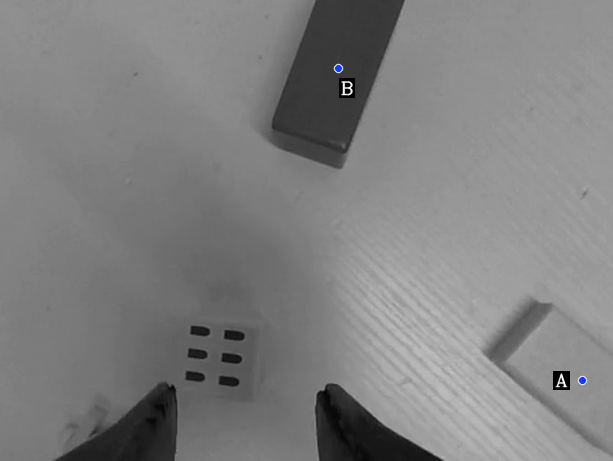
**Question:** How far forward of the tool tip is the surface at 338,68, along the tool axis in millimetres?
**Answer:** Approx. 107 millimetres.

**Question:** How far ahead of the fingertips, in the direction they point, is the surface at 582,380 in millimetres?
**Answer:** Approx. 31 millimetres.

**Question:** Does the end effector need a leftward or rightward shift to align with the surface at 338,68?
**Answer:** Right.

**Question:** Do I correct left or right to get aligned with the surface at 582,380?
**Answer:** Right.

